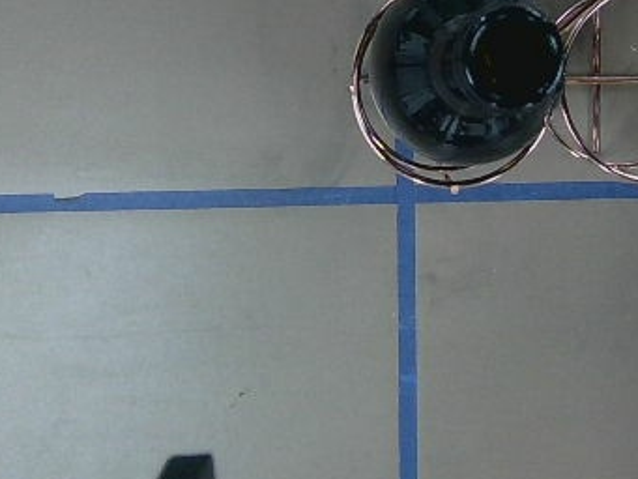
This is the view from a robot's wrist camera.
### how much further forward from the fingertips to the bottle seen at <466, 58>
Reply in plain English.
The gripper's remaining advance to be level with the bottle seen at <466, 58> is 6.4 centimeters.

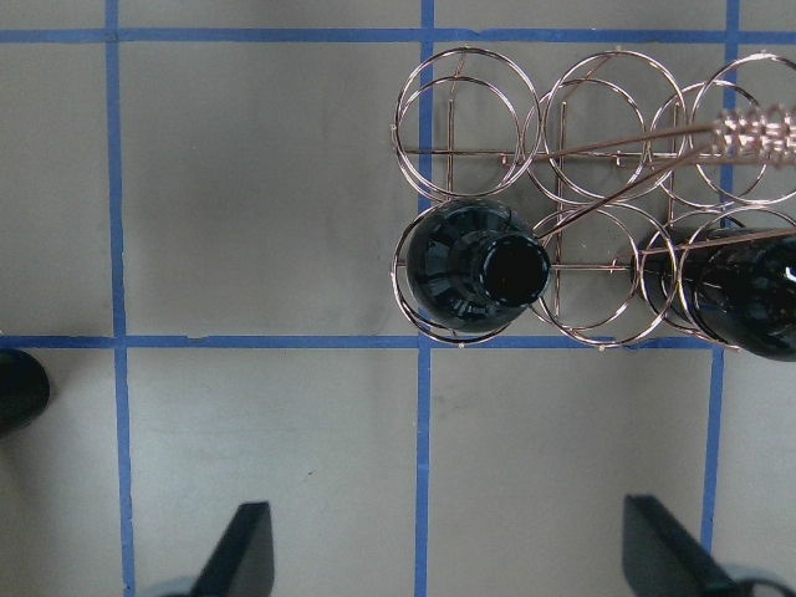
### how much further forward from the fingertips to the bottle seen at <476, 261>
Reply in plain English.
The gripper's remaining advance to be level with the bottle seen at <476, 261> is 5.4 centimeters.

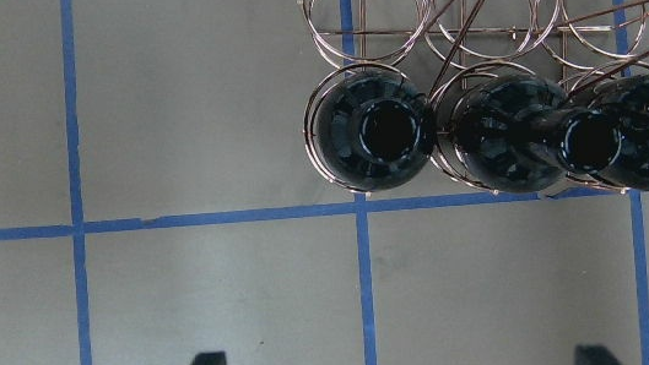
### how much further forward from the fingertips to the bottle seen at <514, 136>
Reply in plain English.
The gripper's remaining advance to be level with the bottle seen at <514, 136> is 15.3 centimeters.

